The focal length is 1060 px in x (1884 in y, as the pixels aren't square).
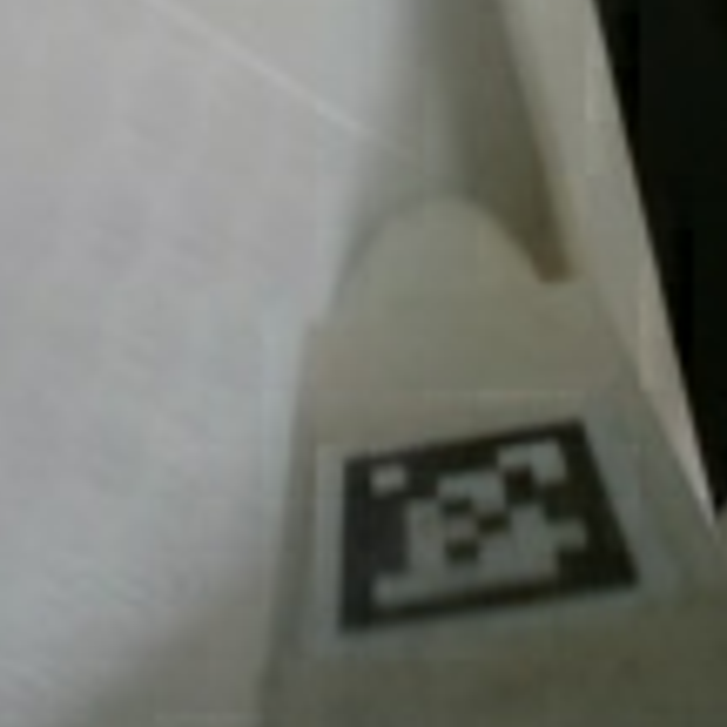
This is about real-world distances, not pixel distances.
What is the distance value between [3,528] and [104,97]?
38 millimetres

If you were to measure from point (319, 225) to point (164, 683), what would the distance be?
43 millimetres

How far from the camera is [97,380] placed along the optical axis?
14.5 cm

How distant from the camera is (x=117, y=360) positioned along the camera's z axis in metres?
0.144

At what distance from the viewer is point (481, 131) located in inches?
5.26

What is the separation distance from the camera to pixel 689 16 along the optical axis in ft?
0.413

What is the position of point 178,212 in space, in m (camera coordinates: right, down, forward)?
(-0.024, -0.011, 0.140)

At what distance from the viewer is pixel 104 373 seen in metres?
0.145

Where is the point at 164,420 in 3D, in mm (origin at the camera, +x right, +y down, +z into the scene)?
(-27, 4, 145)

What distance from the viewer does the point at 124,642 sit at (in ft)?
0.496

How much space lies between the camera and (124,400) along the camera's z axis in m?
0.145

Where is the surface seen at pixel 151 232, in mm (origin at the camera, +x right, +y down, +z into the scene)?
(-28, -10, 141)

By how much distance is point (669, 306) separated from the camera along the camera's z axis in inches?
5.20

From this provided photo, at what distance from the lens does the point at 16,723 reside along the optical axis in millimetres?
155

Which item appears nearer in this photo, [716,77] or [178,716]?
[716,77]

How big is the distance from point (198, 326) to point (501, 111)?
0.141 feet

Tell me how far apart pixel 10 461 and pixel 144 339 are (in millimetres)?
21

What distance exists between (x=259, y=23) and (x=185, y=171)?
15 millimetres

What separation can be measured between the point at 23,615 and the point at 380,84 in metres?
0.065
